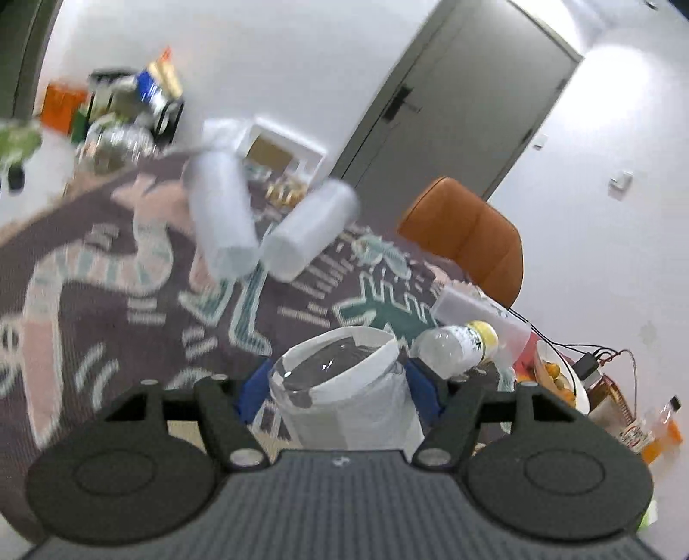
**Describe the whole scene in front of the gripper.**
A dark cloth with colourful animal-like patterns covers a table, with several pale, translucent cups and a yellow-capped bottle on it. A brown chair stands at the far side, in front of a grey door and white walls. Assorted items are clustered at the upper left and along the right side.

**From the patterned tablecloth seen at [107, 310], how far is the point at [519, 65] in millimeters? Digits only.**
2114

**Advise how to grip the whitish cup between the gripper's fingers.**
Gently, without crushing its sides

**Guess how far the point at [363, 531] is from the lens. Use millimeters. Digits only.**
40

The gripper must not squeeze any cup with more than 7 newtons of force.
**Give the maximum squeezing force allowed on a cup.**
7 newtons

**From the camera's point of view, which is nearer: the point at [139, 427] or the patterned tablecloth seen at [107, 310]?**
point at [139, 427]

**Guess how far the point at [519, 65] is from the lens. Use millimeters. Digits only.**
1315

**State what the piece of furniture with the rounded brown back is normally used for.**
Sitting on

